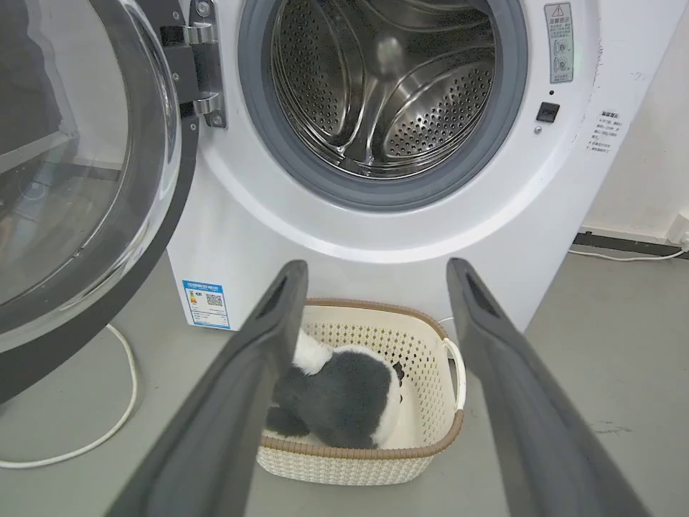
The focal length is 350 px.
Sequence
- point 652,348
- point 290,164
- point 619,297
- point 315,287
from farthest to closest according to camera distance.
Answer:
1. point 619,297
2. point 652,348
3. point 315,287
4. point 290,164

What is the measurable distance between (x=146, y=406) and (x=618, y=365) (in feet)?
2.973

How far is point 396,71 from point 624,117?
1.579 ft

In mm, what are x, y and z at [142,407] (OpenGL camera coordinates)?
(-321, -238, -592)

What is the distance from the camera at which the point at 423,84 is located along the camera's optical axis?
2.373 ft

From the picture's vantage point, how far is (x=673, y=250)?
98.4 centimetres

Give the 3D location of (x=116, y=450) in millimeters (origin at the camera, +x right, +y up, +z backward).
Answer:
(-329, -278, -538)

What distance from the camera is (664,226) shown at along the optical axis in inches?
37.97

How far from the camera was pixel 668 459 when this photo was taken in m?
0.526

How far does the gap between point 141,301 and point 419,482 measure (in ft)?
2.100

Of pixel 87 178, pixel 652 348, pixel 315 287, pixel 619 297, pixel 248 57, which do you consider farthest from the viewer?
pixel 619 297

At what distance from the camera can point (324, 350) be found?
21.03 inches

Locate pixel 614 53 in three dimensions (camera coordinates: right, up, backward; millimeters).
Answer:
(286, 219, -326)

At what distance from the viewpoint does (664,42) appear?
0.310m

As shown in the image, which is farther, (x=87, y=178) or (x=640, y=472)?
(x=640, y=472)

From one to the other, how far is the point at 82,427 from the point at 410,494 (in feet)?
1.640

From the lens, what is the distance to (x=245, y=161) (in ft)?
1.617

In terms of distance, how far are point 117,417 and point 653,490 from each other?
2.803ft

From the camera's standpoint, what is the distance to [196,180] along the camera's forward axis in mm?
502

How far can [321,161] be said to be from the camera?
0.504 m

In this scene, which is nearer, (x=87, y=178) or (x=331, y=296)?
(x=87, y=178)

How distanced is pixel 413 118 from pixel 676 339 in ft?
2.703

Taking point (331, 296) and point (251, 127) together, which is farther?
point (331, 296)
